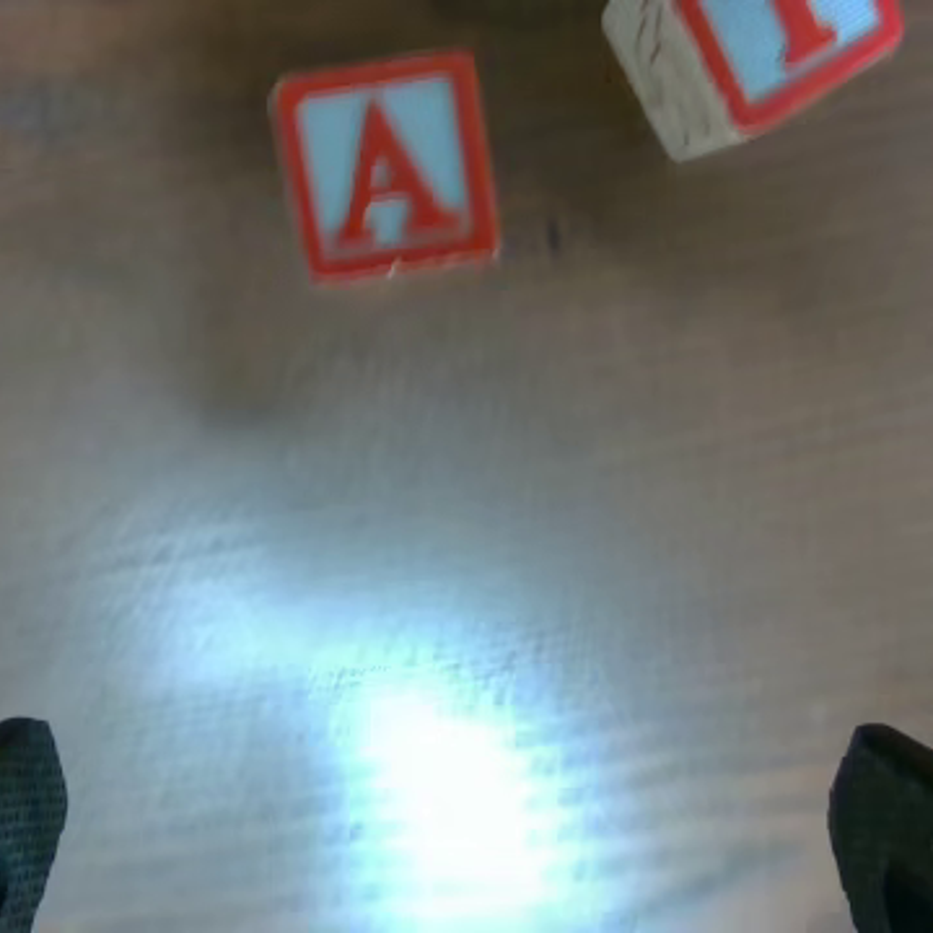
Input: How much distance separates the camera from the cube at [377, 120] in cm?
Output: around 12.1 cm
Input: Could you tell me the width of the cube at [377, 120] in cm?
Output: around 2.9 cm
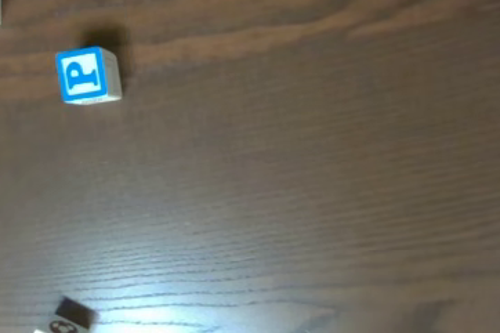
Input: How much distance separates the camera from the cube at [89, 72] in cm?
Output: around 27.3 cm
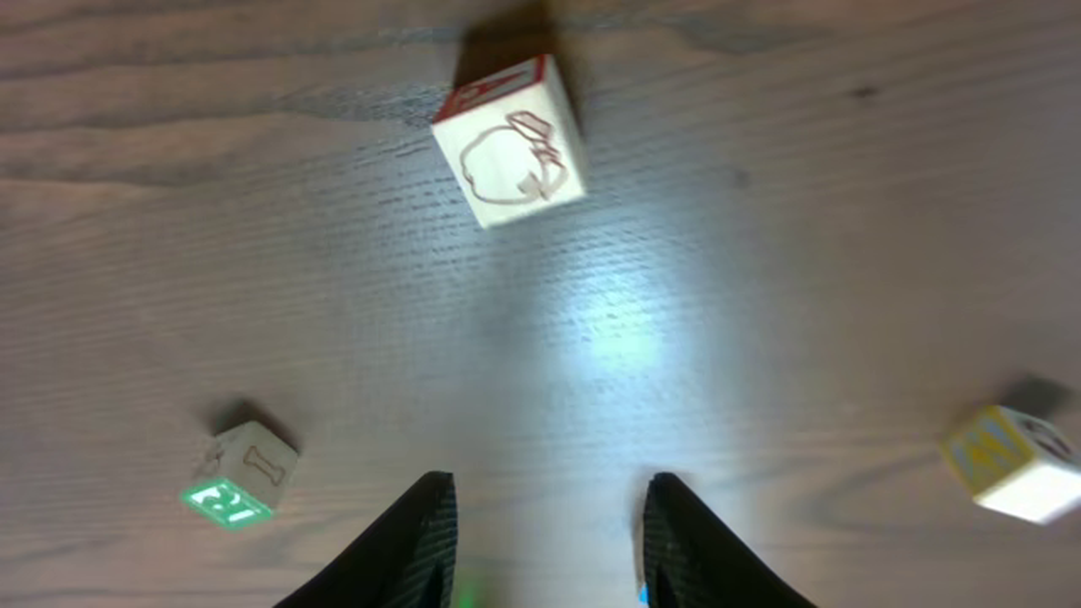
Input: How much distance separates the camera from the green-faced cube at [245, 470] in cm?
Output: around 22.8 cm
